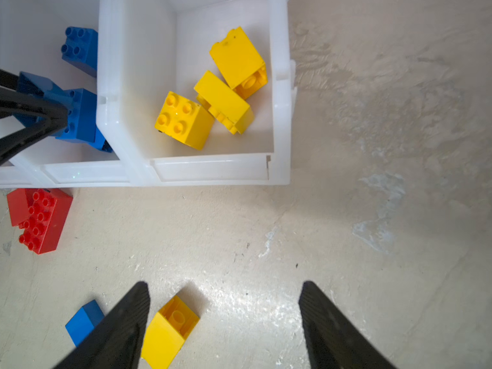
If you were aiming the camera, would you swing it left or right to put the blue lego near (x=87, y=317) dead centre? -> left
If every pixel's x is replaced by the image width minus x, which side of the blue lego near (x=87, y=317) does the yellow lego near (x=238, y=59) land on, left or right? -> left
